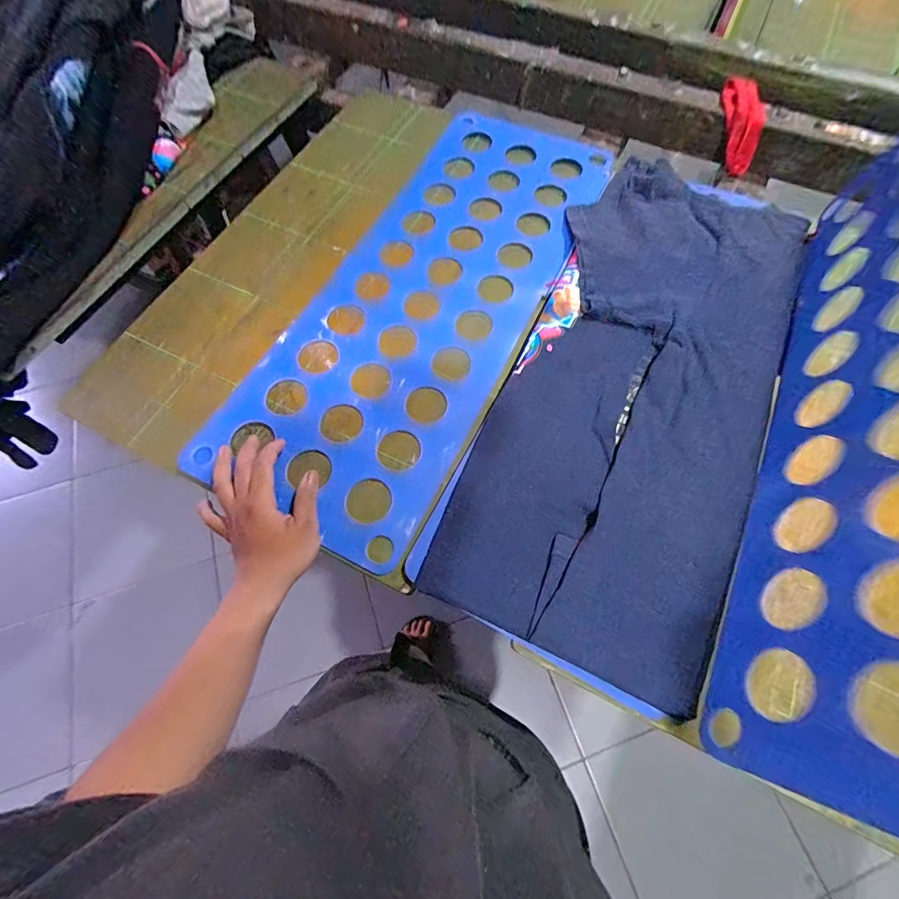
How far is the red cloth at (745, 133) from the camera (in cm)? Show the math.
Edges: (735, 76), (740, 177)
Physical size ≈ 12.8 cm
Apparent size = √((740 - 735)² + (177 - 76)²) = 101 px
Focal length ≈ 430 px
Depth = focal length × physical size / apparent size = 430 × 12.8 / 101 = 54.5 cm
